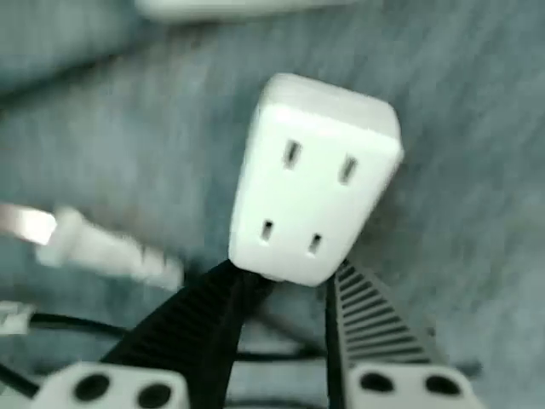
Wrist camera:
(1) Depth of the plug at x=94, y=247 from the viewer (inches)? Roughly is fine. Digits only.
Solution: 4
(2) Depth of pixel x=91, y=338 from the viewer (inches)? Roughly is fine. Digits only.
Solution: 5
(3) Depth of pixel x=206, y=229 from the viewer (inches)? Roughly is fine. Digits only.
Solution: 4
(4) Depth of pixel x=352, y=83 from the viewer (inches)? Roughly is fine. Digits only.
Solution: 3
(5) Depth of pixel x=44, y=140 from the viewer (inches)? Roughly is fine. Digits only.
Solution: 4
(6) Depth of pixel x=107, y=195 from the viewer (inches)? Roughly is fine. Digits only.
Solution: 4
